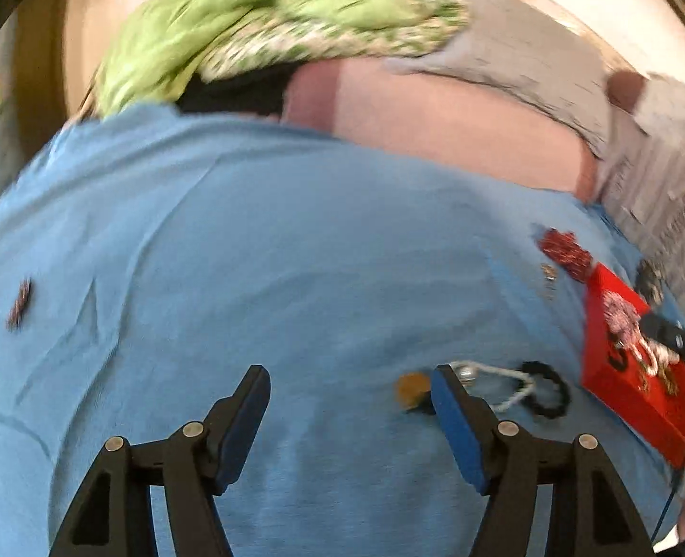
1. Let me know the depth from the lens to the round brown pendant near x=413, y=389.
177mm
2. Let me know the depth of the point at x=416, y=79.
473mm
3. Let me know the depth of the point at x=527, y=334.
236mm
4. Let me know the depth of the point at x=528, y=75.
438mm
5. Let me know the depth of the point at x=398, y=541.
108mm
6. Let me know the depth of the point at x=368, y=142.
534mm
